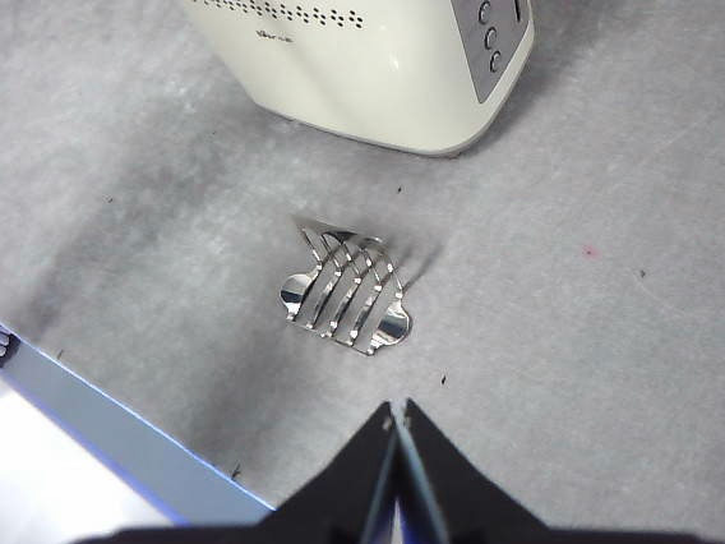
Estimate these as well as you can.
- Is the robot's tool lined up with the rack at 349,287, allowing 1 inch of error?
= No
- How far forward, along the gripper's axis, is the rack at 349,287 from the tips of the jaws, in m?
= 0.312
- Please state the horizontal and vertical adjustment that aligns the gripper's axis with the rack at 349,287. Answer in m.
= left: 0.038, then down: 0.076
